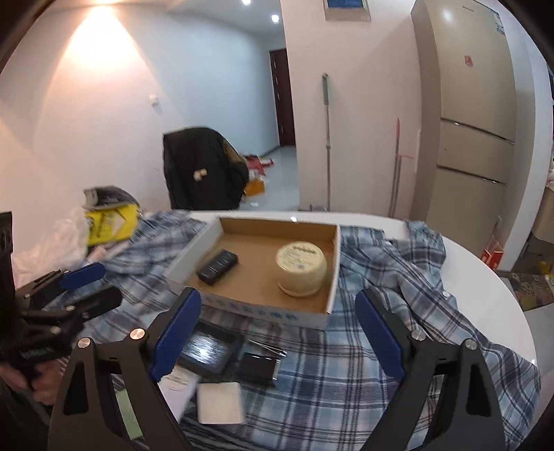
Input: Which one is more in the foreground, the surface at (326, 395) or the surface at (213, 83)?
[a] the surface at (213, 83)
[b] the surface at (326, 395)
Output: [b] the surface at (326, 395)
Input: Determine whether the surface at (392, 75) or the surface at (140, 309) is closer to the camera.
[a] the surface at (392, 75)
[b] the surface at (140, 309)
Output: [b] the surface at (140, 309)
Input: Find the depth of the surface at (196, 399).
[a] 52.1 cm
[b] 16.6 cm
[c] 9.3 cm
[d] 29.4 cm
Output: [b] 16.6 cm
Input: Find which of the surface at (295, 322) and the surface at (370, 277) lies farther from the camera.
[a] the surface at (370, 277)
[b] the surface at (295, 322)
Output: [a] the surface at (370, 277)
